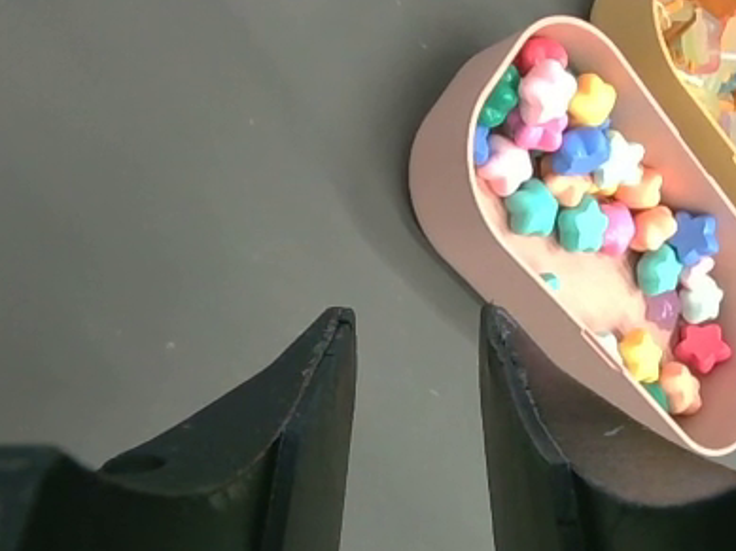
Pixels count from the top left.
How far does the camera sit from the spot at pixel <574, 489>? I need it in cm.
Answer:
Looks like 6.1 cm.
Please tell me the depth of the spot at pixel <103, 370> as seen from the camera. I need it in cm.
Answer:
21.6 cm.
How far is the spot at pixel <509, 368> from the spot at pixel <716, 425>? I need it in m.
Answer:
Looks like 0.247 m.
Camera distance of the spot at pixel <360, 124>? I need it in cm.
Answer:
Its depth is about 26.5 cm.
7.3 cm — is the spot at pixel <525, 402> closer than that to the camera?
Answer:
no
